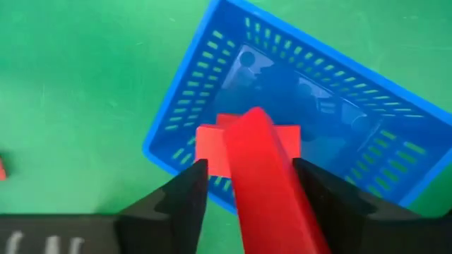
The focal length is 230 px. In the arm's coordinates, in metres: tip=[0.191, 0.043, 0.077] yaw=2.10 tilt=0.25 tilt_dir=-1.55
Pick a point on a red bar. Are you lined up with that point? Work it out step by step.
Red bar: pixel (265, 190)
Where the gripper would land: (249, 167)
Error right in the picture ≈ 0.009 m
Error up in the picture ≈ 0.004 m
Picture right, in the arm's axes = (cos(yaw), sin(yaw)) = (cos(2.10), sin(2.10)) = (-0.505, 0.863)
Picture up, in the arm's axes = (-sin(yaw), cos(yaw)) = (-0.863, -0.505)
Move = error right × picture right + error up × picture up = 0.009 × (-0.505, 0.863) + 0.004 × (-0.863, -0.505) = (-0.008, 0.006) m
Goal = tip + move = (0.191, 0.043) + (-0.008, 0.006) = (0.183, 0.049) m
Length of the move = √((-0.008)² + 0.006²) = 0.010 m
Lined up (within 0.02 m)? 0.010 < 0.02, so yes
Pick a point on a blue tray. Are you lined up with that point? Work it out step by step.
Blue tray: pixel (395, 141)
Where the gripper would land: (249, 167)
Error right in the picture ≈ 0.090 m
Error up in the picture ≈ 0.001 m
Picture right, in the arm's axes = (cos(yaw), sin(yaw)) = (cos(2.10), sin(2.10)) = (-0.505, 0.863)
Picture up, in the arm's axes = (-sin(yaw), cos(yaw)) = (-0.863, -0.505)
Move = error right × picture right + error up × picture up = 0.090 × (-0.505, 0.863) + 0.001 × (-0.863, -0.505) = (-0.046, 0.077) m
Goal = tip + move = (0.191, 0.043) + (-0.046, 0.077) = (0.145, 0.120) m
Length of the move = √((-0.046)² + 0.077²) = 0.090 m
Lined up (within 0.02 m)? 0.090 ≥ 0.02, so no
